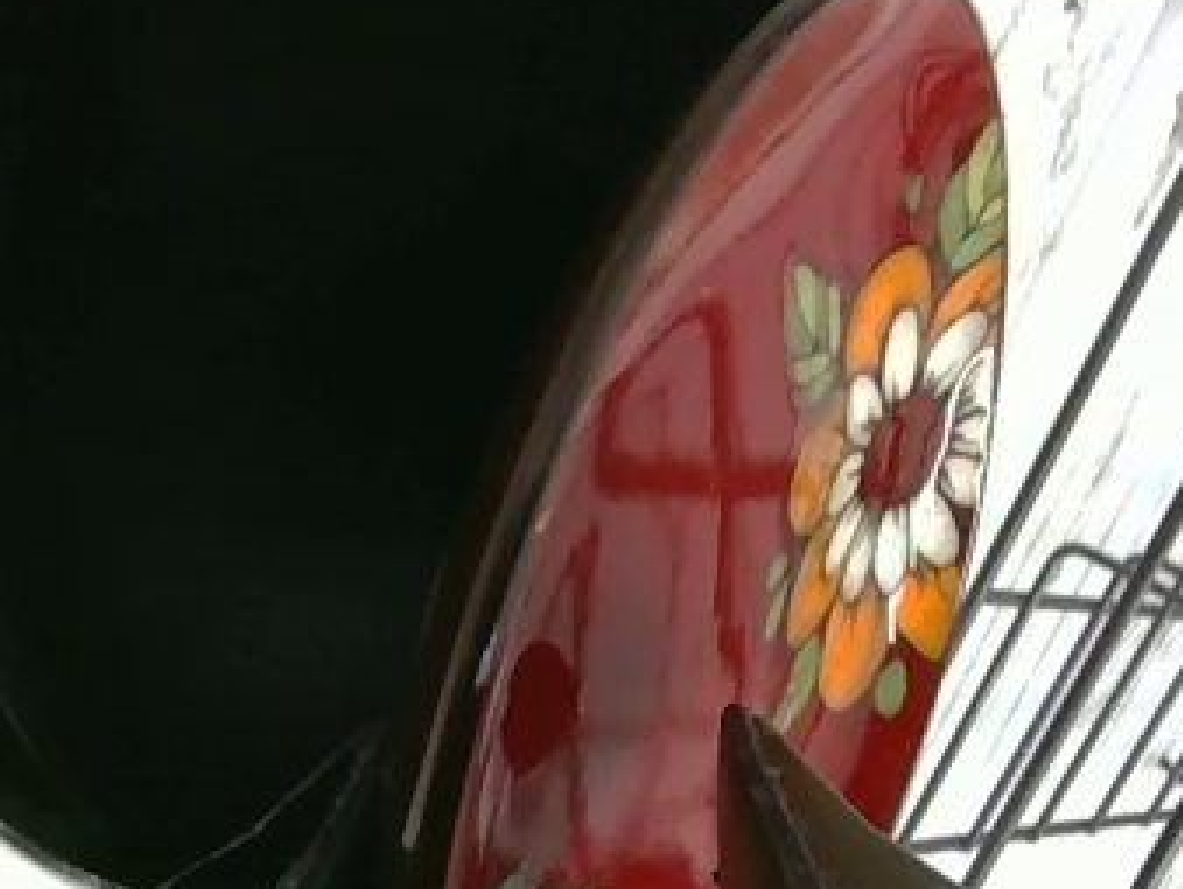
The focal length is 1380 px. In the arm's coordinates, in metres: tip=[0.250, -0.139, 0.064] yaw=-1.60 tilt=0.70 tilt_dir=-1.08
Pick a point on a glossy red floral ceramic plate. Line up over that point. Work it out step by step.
Glossy red floral ceramic plate: pixel (750, 488)
Where the gripper would land: (564, 744)
Offset right in the image ≈ 0.030 m
Offset up in the image ≈ 0.020 m
Image right, in the arm's axes = (cos(yaw), sin(yaw)) = (cos(-1.60), sin(-1.60)) = (-0.029, -1.000)
Image up, in the arm's axes = (-sin(yaw), cos(yaw)) = (1.000, -0.029)
Move = offset right × image right + offset up × image up = 0.030 × (-0.029, -1.000) + 0.020 × (1.000, -0.029) = (0.019, -0.031) m
Goal = tip + move = (0.250, -0.139) + (0.019, -0.031) = (0.269, -0.170) m
Distance to move = √(0.019² + (-0.031)²) = 0.036 m
Lined up before moving (within 0.02 m)? 0.036 ≥ 0.02, so no
